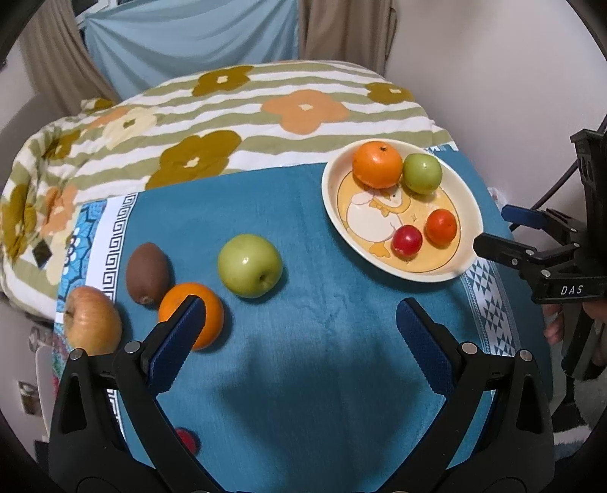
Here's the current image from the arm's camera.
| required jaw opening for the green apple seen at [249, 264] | 52 mm |
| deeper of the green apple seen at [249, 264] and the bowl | the bowl |
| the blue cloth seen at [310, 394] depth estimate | 162 mm |
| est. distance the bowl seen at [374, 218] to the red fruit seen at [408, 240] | 53 mm |
